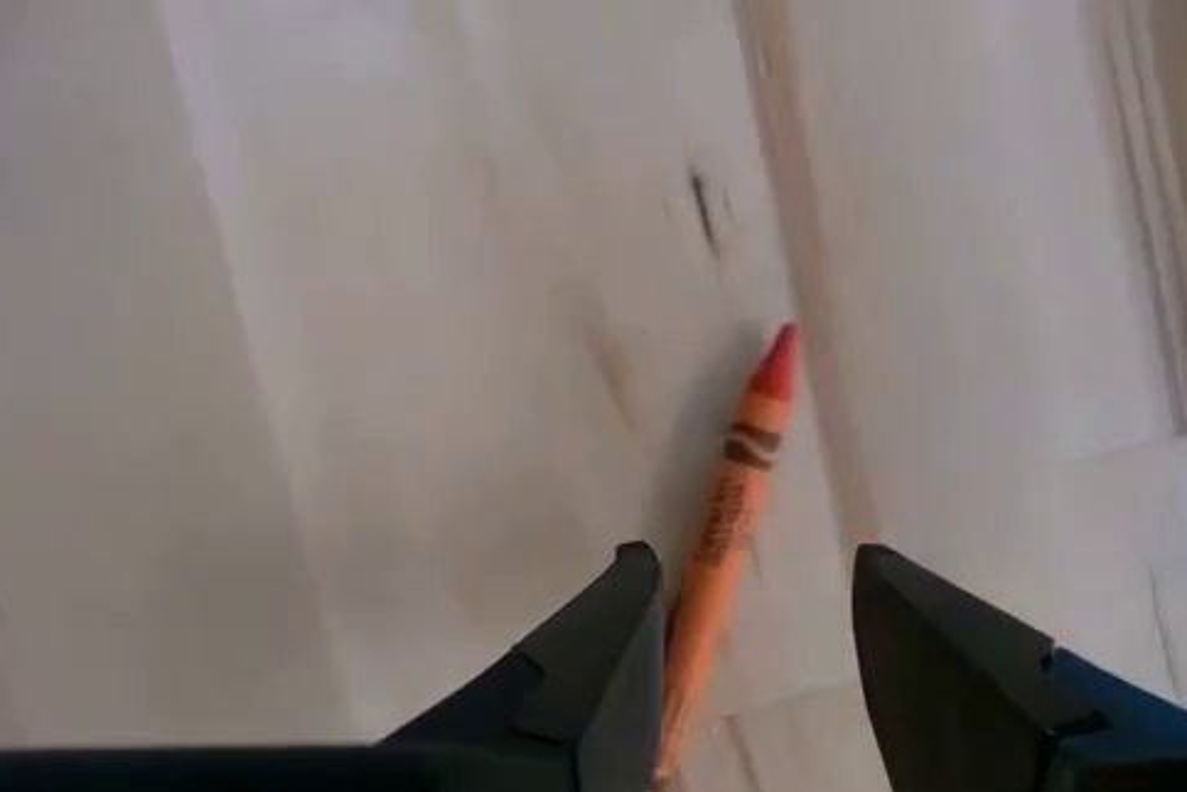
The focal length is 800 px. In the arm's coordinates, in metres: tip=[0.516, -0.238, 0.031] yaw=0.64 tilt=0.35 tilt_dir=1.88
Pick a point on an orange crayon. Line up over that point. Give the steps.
Orange crayon: at (733, 502)
Going straight down, the gripper lands at: (745, 552)
Error right in the image ≈ -0.003 m
Error up in the image ≈ 0.008 m
Image right, in the arm's axes = (cos(yaw), sin(yaw)) = (cos(0.64), sin(0.64)) = (0.802, 0.597)
Image up, in the arm's axes = (-sin(yaw), cos(yaw)) = (-0.597, 0.802)
Move = error right × image right + error up × image up = -0.003 × (0.802, 0.597) + 0.008 × (-0.597, 0.802) = (-0.007, 0.005) m
New position = tip + move = (0.516, -0.238) + (-0.007, 0.005) = (0.509, -0.233) m
Length of the move = √((-0.007)² + 0.005²) = 0.009 m
Lined up before moving (within 0.02 m)? 0.009 < 0.02, so yes
